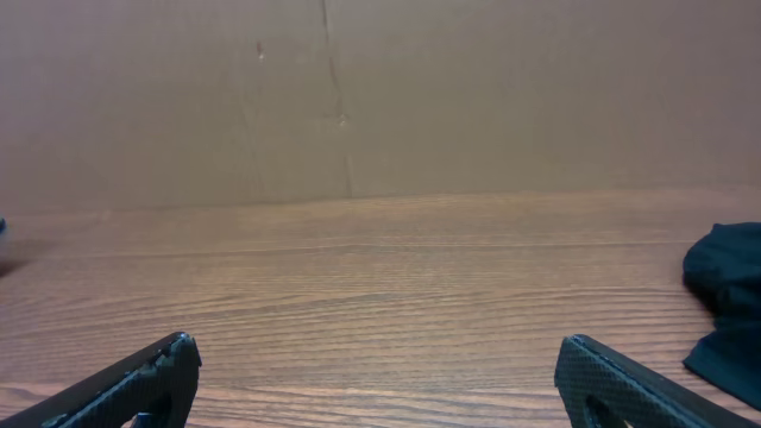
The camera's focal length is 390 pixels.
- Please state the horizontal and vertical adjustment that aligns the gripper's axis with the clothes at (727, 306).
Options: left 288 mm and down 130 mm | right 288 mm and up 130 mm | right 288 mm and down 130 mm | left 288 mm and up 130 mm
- right 288 mm and down 130 mm
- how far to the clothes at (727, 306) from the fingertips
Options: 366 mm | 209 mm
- 366 mm
